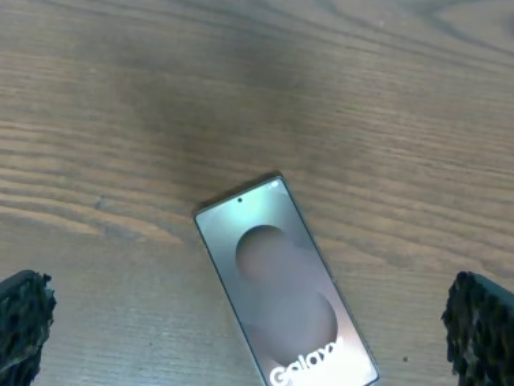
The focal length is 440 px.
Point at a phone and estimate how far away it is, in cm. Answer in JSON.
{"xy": [308, 347], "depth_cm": 31.4}
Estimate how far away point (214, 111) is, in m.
0.38
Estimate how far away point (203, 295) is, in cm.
32.7
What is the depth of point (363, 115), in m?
0.39
